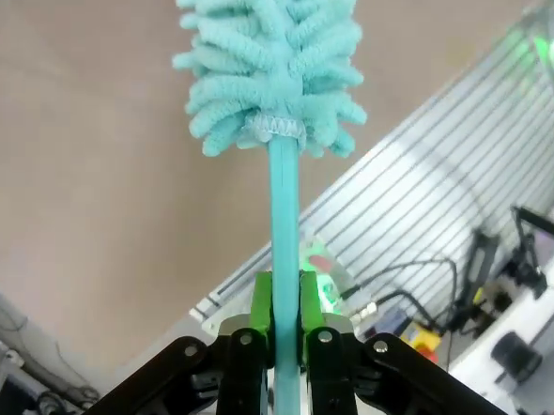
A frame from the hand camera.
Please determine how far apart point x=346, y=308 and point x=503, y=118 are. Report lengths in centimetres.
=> It comes to 46.6 centimetres.
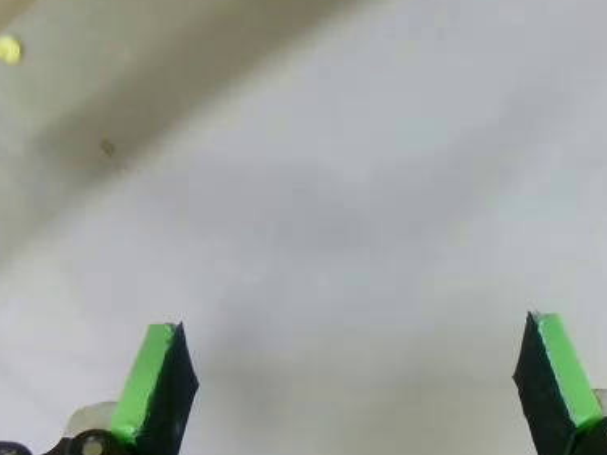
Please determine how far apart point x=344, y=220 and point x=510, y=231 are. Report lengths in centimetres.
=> It comes to 6.7 centimetres.
